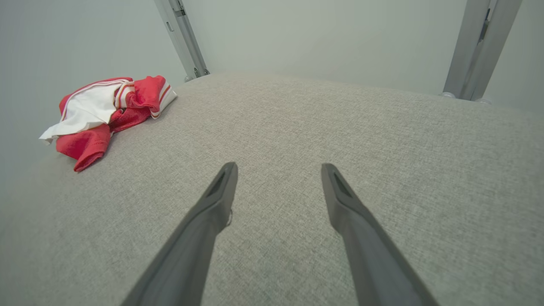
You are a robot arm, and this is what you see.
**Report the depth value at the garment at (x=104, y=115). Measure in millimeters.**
313 millimeters

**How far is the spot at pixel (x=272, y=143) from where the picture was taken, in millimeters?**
211 millimeters

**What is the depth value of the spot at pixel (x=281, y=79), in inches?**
14.3 inches

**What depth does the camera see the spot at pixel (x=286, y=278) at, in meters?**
0.116 meters

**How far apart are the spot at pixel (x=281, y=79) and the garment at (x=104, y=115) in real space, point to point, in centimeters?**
28.3 centimeters

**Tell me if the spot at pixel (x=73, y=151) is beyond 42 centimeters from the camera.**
no

